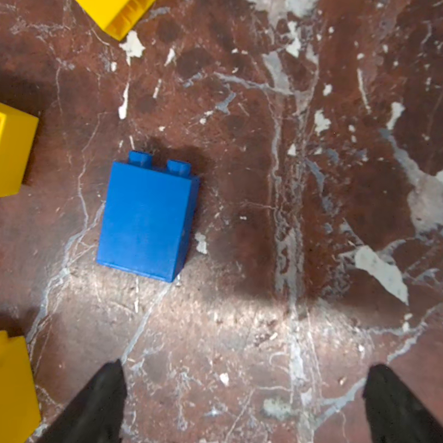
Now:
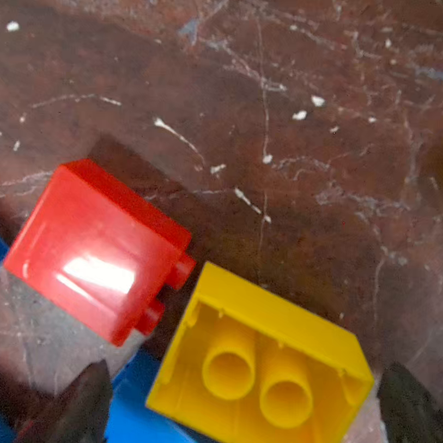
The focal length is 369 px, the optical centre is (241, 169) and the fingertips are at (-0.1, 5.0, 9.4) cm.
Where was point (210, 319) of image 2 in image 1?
out of view
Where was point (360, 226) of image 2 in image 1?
[41, 46]
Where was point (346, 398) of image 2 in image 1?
out of view
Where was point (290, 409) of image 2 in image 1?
out of view
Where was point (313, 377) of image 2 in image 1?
out of view
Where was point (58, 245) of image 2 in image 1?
out of view
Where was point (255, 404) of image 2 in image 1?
out of view
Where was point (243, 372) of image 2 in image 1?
out of view
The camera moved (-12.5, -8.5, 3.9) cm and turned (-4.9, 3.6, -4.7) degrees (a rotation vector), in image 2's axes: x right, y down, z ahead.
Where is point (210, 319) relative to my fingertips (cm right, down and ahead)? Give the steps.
Match in image 1: out of view, so can't triangulate
Estimated depth ≈ 9.7 cm
Right of the camera ≈ -0.8 cm
Down from the camera ≈ 3.7 cm
Offset = (right, down, depth) - fingertips = (-0.8, 3.7, 9.7) - (-0.1, 5.0, 9.4) = (-0.7, -1.3, 0.3) cm
Would closing now pinch that exact spot? maybe
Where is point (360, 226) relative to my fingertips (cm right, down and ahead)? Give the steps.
Match in image 1: (41, 46)
Lens distortion: small
With the camera's turn undone = (41, 46) rotated by (4.9, -3.6, 4.7) degrees = (15, -14)
Disparity in x = 15 - 360 = -345 px
Pixels from centre = 15 - 241 = -226 px
Depth = (focal length × move right - pixels from centre × move ahead) / disparity = (369 × (-12.5) - (-226) × 3.9) / (-345) = (-4612.5 - (-881.4)) / (-345) = -3731.1 / (-345) = 10.8 cm
Right of the camera = (x - centre x) × depth / focal length = (360 - 241) × 10.8 / 369 = 3.5 cm
Down from the camera = (y - centre y) × depth / focal length = (226 - 169) × 10.8 / 369 = 1.7 cm
Offset = (right, down, depth) - fingertips = (3.5, 1.7, 10.8) - (-0.1, 5.0, 9.4) = (3.6, -3.3, 1.4) cm
Would closing now pinch that exact spot? no
